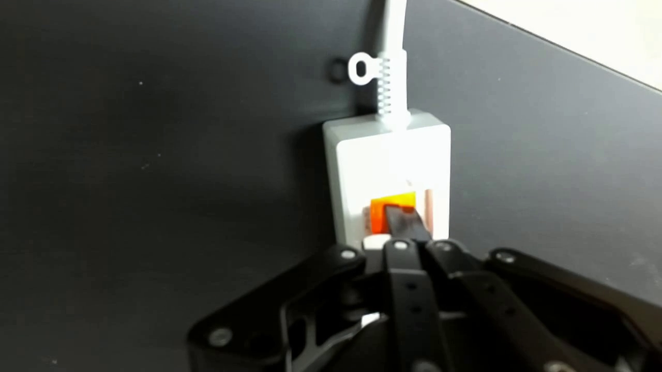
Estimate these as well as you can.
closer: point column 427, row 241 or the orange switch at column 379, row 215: Point column 427, row 241
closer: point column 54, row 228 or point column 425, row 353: Point column 425, row 353
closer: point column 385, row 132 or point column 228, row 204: Point column 385, row 132
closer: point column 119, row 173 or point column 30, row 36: Point column 30, row 36
